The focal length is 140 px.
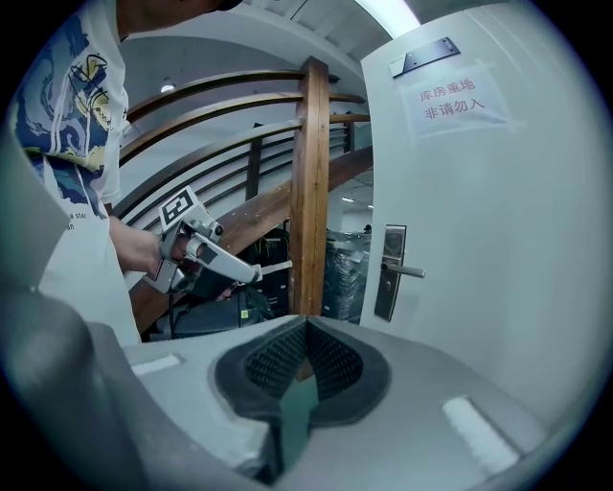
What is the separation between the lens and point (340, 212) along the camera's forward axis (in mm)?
3087

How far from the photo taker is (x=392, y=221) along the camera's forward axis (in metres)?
0.42

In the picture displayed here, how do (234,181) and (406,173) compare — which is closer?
(406,173)

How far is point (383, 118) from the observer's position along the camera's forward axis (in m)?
0.39

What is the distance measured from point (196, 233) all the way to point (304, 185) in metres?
0.57

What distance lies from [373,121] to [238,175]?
1.71 meters

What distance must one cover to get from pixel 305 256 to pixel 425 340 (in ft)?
1.89

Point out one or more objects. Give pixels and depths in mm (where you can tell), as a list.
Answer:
- paper sign (455, 101)
- wooden post (311, 191): 675 mm

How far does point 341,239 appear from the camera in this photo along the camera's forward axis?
1.14 meters

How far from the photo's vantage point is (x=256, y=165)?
67.63 inches

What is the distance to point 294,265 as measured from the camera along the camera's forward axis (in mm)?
759

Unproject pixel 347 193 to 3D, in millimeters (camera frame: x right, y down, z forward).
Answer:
(890, -1148, 3071)

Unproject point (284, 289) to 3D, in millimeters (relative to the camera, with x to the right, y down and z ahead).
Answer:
(-200, 397, 1248)

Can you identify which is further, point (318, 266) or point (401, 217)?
point (318, 266)

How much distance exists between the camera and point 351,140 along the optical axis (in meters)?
2.71

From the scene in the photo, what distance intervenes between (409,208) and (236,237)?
26.78 inches

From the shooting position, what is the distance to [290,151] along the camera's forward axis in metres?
2.00

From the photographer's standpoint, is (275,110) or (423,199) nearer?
(423,199)
